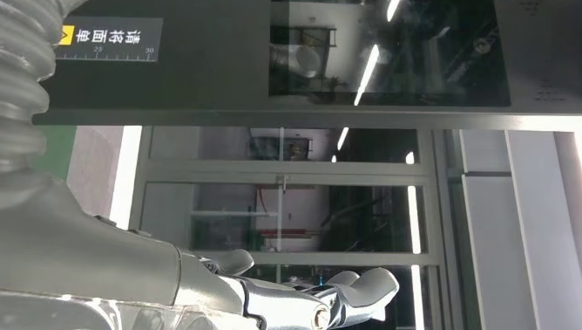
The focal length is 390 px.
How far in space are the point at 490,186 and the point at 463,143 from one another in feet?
1.254

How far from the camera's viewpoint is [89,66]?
15.07 inches

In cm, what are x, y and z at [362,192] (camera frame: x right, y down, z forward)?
(60.5, 23.1, 323.1)

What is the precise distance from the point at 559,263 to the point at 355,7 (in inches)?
106.84

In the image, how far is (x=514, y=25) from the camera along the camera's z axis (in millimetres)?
396

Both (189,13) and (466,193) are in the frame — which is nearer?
(189,13)

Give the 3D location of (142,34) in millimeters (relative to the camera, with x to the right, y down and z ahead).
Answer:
(-150, -132, 393)

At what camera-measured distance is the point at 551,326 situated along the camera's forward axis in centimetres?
228.2

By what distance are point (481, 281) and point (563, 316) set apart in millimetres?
485

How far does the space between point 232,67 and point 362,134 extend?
3099 mm

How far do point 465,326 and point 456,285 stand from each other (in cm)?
27.5

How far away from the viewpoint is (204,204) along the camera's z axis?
10.726 feet

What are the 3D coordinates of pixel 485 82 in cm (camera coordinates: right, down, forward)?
(19.2, -8.1, 37.8)

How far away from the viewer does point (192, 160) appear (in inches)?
129.42

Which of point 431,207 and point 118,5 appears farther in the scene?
point 431,207

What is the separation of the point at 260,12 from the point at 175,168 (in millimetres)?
3028

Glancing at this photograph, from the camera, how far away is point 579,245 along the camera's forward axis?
2428mm

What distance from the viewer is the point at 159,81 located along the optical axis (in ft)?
1.239

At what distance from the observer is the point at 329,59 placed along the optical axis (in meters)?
0.387

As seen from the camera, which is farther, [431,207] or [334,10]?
[431,207]

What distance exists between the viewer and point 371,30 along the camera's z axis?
0.397 meters
